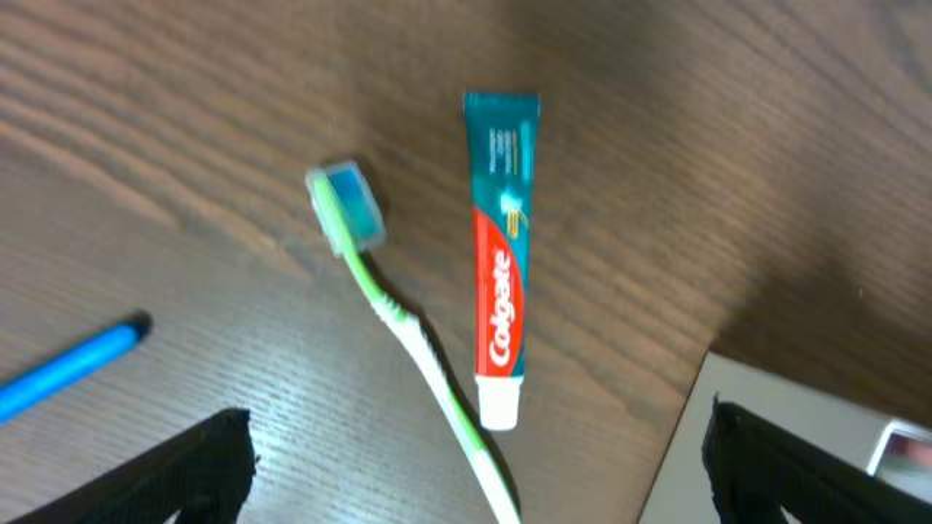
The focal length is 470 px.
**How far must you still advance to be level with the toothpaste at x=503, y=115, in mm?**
Something like 144 mm.

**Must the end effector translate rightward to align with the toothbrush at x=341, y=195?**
No

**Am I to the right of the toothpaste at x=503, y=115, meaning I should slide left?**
No

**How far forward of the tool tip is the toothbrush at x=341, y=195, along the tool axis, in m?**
Around 0.117 m forward.

